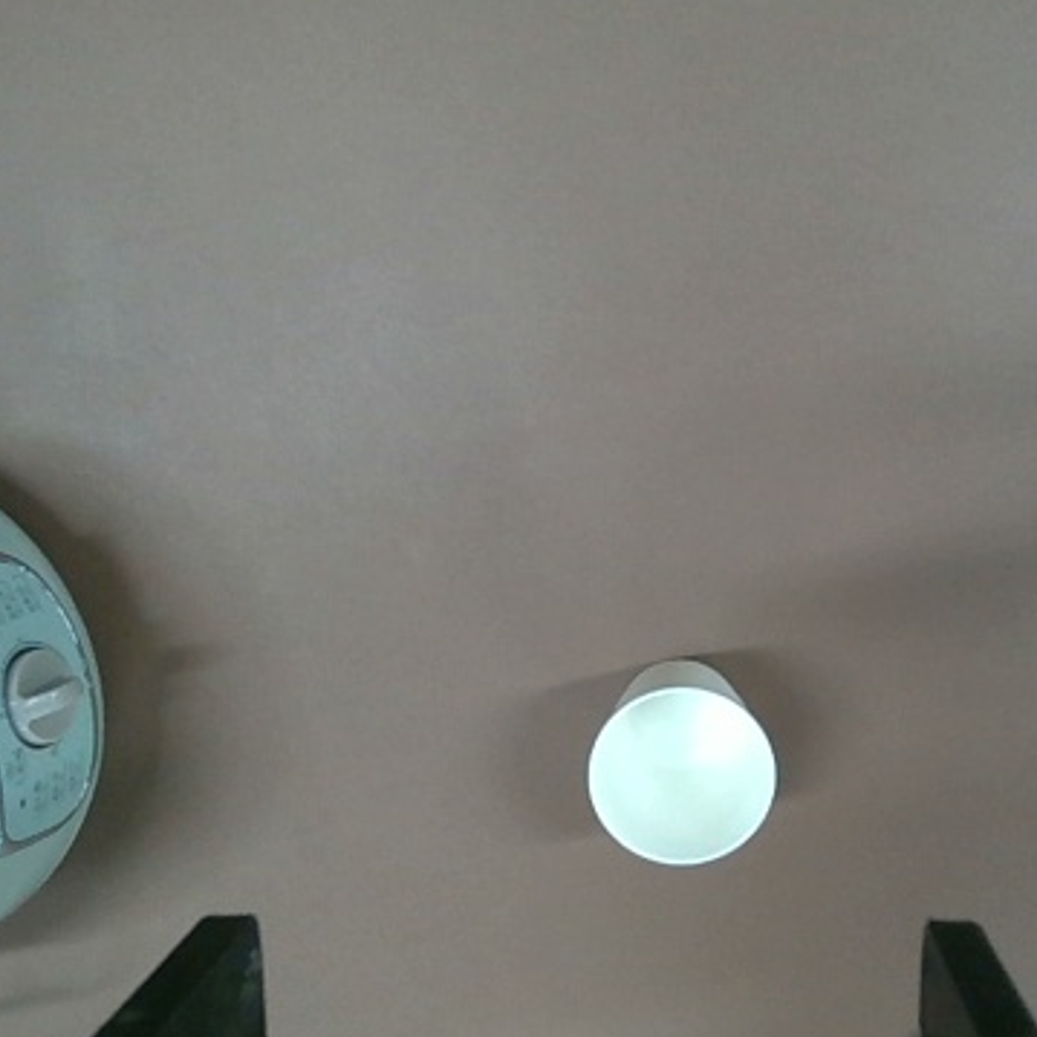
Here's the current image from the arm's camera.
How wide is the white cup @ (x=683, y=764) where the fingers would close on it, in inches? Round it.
3 inches
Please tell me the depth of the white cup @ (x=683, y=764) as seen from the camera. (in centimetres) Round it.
45 centimetres
